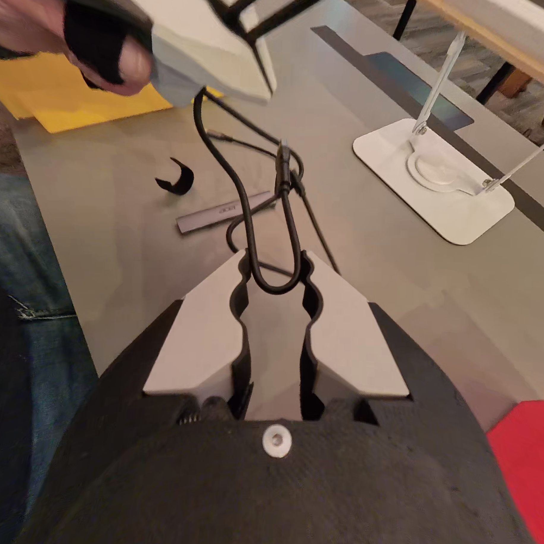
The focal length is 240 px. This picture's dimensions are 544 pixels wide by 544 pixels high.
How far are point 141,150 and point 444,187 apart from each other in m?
0.431

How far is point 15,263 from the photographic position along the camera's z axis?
270 millimetres

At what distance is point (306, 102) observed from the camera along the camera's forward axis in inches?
16.41

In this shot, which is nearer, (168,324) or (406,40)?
(168,324)

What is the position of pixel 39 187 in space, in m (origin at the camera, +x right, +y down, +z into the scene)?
(-0.268, -0.096, 0.284)

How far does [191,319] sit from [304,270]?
64mm

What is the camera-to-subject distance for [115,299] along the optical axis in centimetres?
23.8

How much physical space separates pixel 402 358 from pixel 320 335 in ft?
0.082

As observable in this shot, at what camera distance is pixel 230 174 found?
0.557 feet

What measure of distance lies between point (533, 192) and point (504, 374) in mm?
324

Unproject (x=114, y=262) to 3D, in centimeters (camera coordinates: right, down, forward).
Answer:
(-16.4, -1.0, 25.5)

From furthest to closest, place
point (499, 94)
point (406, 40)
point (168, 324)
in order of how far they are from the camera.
point (406, 40)
point (499, 94)
point (168, 324)

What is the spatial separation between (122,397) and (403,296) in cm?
28.6

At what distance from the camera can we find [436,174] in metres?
0.357

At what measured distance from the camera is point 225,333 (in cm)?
7.9

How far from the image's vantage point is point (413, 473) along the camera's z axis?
0.044 meters

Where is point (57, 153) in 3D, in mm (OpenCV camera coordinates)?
(-268, -147, 308)

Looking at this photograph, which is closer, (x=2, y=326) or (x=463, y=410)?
(x=463, y=410)

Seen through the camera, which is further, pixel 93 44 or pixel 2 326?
pixel 2 326

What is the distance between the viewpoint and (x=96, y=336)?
0.222 m

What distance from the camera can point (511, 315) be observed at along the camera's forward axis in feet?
0.913

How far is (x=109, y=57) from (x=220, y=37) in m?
0.051

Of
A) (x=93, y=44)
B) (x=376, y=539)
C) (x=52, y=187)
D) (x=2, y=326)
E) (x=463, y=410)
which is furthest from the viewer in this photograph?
(x=52, y=187)
